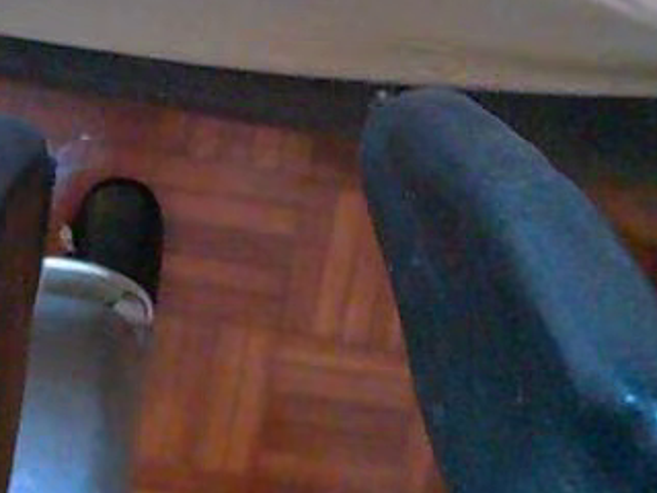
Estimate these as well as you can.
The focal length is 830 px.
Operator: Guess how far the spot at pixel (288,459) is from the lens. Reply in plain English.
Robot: Its depth is about 28.5 inches.
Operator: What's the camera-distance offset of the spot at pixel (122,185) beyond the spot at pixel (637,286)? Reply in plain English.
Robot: My estimate is 22.2 inches.
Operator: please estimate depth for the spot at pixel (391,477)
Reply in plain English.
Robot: Somewhere near 29.5 inches.
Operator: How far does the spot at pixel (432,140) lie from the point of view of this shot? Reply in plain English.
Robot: It's roughly 3.3 inches from the lens.
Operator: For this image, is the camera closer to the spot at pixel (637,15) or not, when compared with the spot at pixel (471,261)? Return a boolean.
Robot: False
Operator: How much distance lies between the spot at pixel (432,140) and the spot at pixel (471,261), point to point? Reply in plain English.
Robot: They're about 0.6 inches apart.
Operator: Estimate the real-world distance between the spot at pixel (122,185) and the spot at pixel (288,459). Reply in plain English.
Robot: Estimated: 11.0 inches.
